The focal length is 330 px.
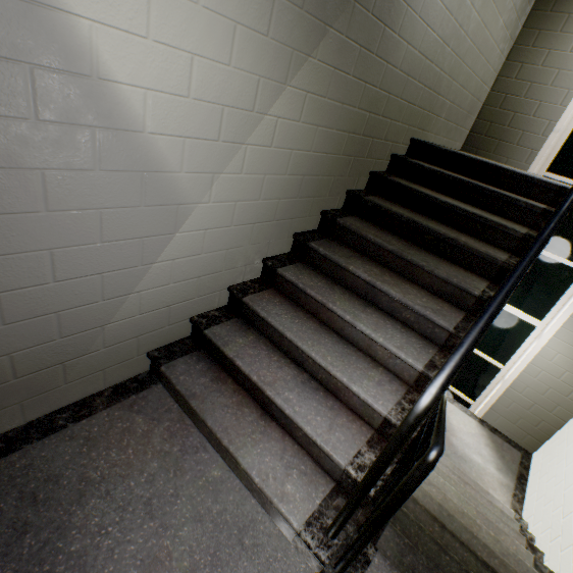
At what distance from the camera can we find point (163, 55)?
1.30 metres

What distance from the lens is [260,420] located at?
6.26 feet

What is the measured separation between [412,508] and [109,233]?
275cm

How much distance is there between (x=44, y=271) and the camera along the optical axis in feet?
4.58

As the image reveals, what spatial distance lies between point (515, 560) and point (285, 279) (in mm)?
2952

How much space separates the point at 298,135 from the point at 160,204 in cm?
101

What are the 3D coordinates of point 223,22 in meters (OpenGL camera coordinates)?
(-0.27, 1.14, -1.41)

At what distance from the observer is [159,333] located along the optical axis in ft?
6.92

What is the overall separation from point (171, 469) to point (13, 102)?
1.72 metres

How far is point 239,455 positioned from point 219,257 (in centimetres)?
118

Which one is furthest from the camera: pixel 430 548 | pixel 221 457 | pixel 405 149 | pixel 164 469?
pixel 405 149

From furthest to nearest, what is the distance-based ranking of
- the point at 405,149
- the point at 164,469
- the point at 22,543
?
the point at 405,149, the point at 164,469, the point at 22,543

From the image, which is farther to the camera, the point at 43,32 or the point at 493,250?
the point at 493,250

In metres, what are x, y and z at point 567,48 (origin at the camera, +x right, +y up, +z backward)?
(3.18, 2.70, -3.72)

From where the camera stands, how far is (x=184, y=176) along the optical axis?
165cm

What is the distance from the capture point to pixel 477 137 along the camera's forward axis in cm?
445

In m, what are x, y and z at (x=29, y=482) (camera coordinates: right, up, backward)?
(-1.19, -0.91, -1.51)

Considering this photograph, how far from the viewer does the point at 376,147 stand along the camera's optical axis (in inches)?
114

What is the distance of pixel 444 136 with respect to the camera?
392cm

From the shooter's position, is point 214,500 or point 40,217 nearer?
point 40,217

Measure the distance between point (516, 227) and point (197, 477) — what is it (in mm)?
2754

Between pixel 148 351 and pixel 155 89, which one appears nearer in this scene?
pixel 155 89

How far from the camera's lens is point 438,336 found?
2096mm
